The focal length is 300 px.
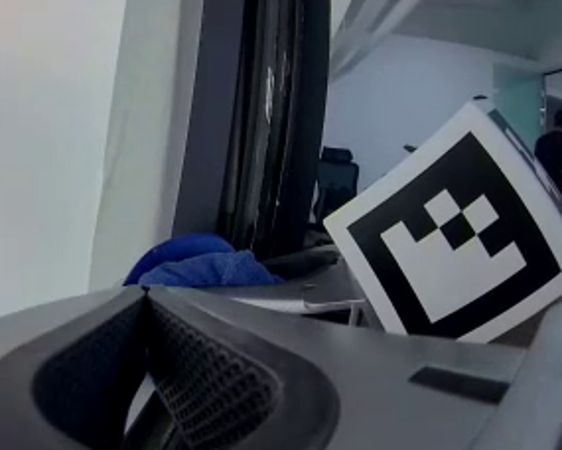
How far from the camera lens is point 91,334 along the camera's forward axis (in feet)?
0.230

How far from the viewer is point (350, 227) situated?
4.43 inches

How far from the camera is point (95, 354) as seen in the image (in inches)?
2.89

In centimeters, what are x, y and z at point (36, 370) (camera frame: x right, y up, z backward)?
(-4.7, -3.6, -5.0)

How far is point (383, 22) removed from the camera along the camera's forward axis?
196.1cm

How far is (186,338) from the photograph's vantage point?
8.9 cm

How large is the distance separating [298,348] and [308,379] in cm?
1.1

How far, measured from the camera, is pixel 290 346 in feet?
0.264

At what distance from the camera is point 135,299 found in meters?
0.094

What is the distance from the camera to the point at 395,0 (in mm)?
1607

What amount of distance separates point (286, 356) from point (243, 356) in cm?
1.0

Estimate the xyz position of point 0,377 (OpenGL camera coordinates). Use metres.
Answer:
(-0.051, -0.037, -0.043)

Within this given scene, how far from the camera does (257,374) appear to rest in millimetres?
73

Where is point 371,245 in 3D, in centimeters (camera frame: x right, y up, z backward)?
(3.1, -0.7, -11.2)
